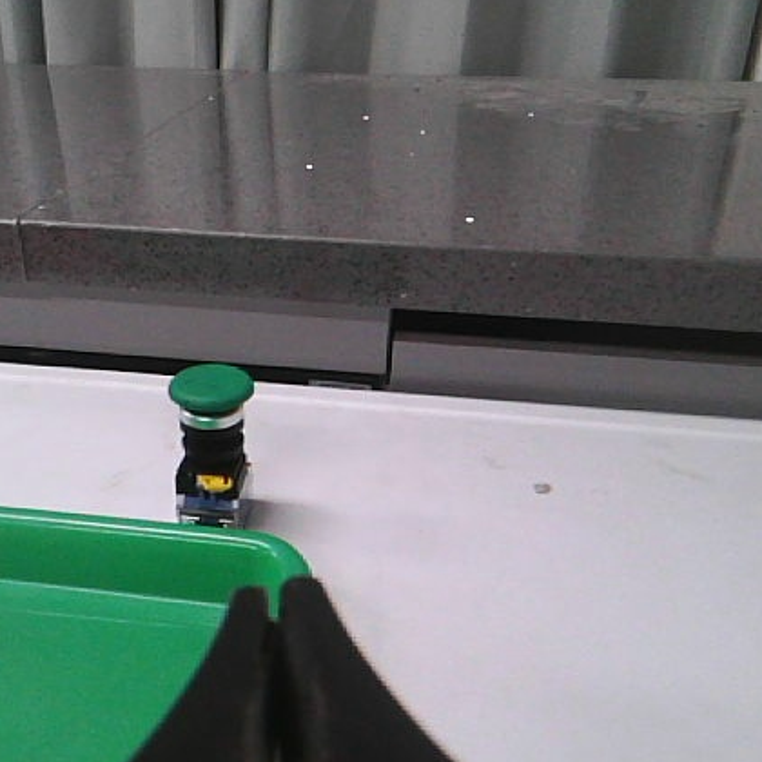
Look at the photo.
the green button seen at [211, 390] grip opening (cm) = 3.7
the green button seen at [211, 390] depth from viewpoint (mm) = 391
